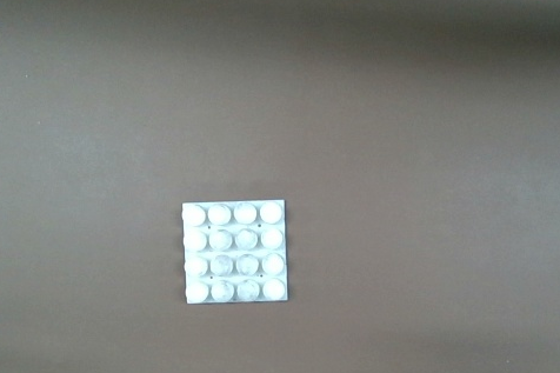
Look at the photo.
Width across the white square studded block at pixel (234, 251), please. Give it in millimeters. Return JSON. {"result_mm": 129}
